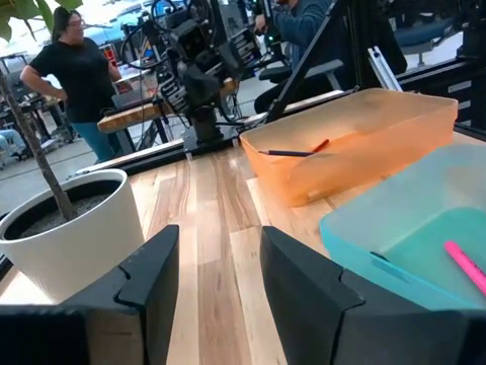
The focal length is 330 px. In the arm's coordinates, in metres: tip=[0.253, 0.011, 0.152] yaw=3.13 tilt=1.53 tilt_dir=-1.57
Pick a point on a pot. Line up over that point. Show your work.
Pot: at (68, 254)
Spot straight below the gripper: below the image
Error right in the image ≈ -0.143 m
Error up in the image ≈ 0.135 m
Image right, in the arm's axes = (cos(yaw), sin(yaw)) = (cos(3.13), sin(3.13)) = (-1.000, 0.012)
Image up, in the arm's axes = (-sin(yaw), cos(yaw)) = (-0.012, -1.000)
Move = error right · image right + error up · image up = -0.143 · (-1.000, 0.012) + 0.135 · (-0.012, -1.000) = (0.141, -0.137) m
Goal = tip + move = (0.253, 0.011) + (0.141, -0.137) = (0.394, -0.126) m
Distance to move = √(0.141² + (-0.137)²) = 0.197 m
Lined up before moving (within 0.02 m)? 0.197 ≥ 0.02, so no
